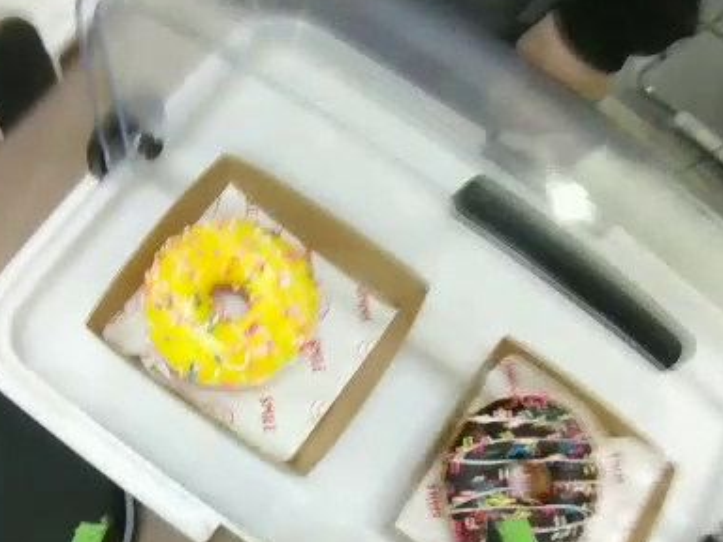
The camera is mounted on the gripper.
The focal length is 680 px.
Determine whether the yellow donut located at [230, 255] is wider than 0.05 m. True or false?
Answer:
true
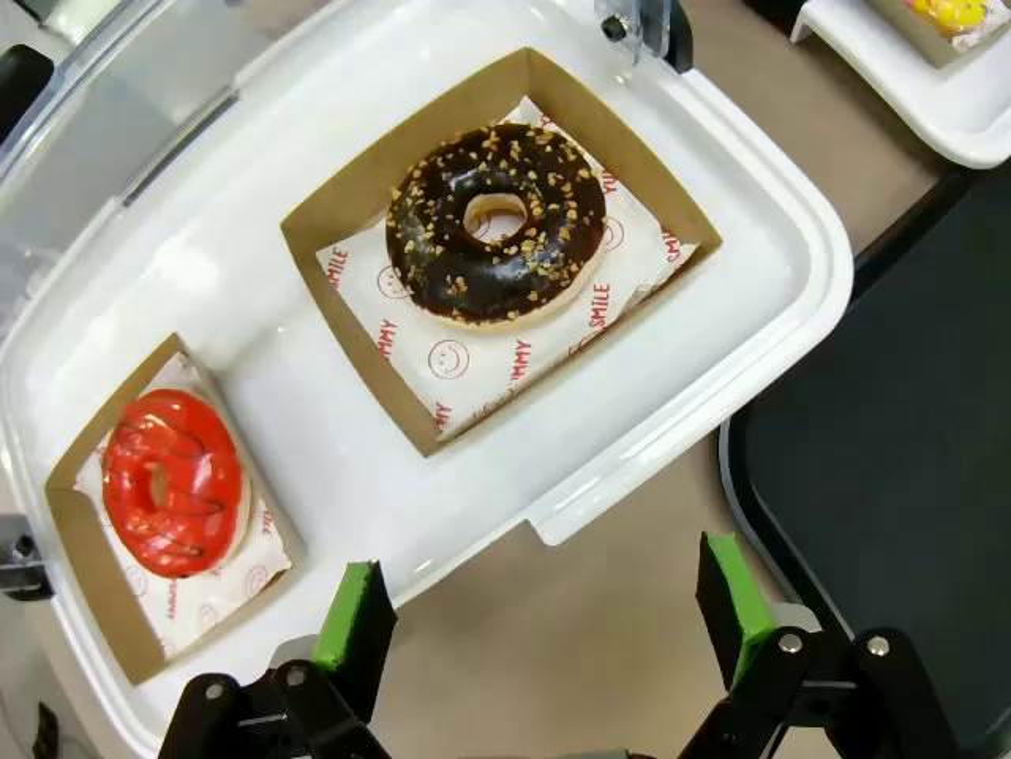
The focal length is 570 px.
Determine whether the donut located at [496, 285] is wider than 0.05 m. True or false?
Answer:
true
